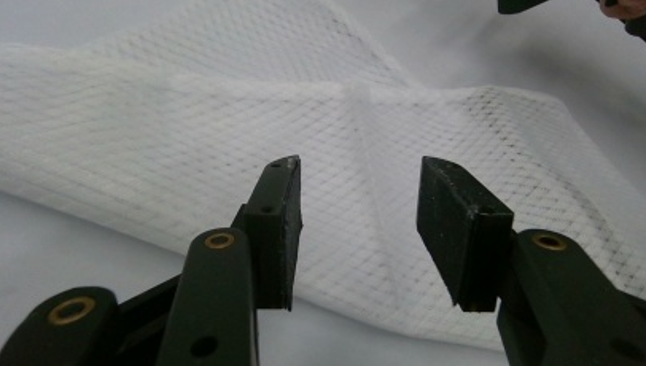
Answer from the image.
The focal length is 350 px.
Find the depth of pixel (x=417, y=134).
0.219m

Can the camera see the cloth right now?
yes

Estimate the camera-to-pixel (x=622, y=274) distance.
0.232m

